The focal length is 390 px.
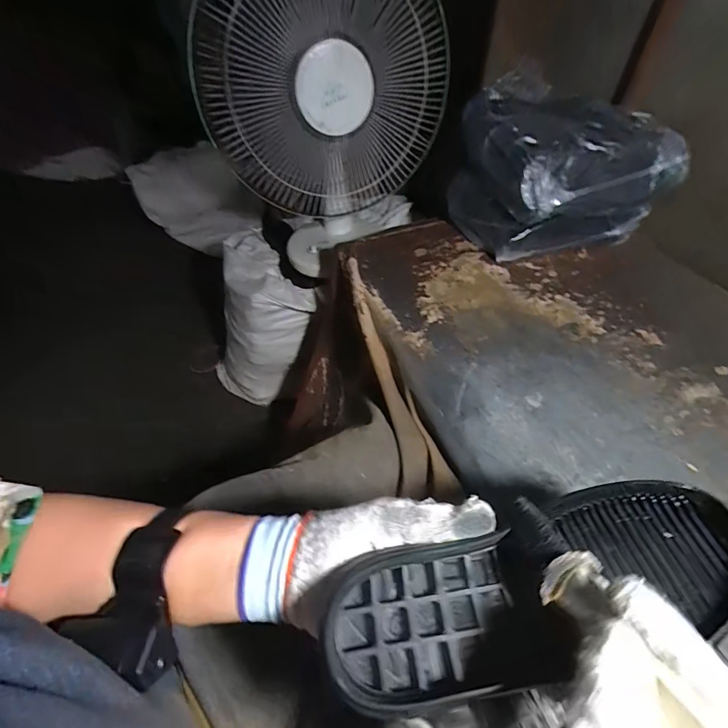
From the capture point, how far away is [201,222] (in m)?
1.520

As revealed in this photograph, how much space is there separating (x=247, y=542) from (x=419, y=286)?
1.604 feet

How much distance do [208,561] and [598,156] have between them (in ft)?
2.299

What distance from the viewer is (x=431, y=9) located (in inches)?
23.34

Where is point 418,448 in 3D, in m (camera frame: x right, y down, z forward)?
(0.070, 0.109, 0.504)

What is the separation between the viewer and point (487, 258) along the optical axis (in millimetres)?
714

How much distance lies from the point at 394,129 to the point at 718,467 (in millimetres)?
689

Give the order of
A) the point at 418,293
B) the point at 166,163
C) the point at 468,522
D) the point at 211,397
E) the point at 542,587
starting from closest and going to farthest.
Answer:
the point at 542,587
the point at 468,522
the point at 418,293
the point at 211,397
the point at 166,163

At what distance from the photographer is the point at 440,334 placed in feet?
1.913

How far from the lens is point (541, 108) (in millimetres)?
680

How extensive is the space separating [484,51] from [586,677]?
2.679 ft

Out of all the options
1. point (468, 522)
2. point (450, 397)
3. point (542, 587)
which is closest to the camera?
point (542, 587)

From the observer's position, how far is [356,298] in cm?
62.2

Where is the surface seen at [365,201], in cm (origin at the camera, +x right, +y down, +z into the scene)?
(0.4, -32.2, 77.5)

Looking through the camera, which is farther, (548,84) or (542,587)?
(548,84)

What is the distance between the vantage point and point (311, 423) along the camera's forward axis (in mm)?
750

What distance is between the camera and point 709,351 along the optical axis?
55.5 cm

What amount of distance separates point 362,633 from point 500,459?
287 mm

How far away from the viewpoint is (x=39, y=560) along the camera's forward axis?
0.852 ft

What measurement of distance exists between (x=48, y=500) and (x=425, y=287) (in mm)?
546

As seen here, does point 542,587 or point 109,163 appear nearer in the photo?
point 542,587

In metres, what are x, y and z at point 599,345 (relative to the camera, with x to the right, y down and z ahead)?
(0.348, -0.028, 0.575)

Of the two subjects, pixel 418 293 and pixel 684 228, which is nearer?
pixel 418 293
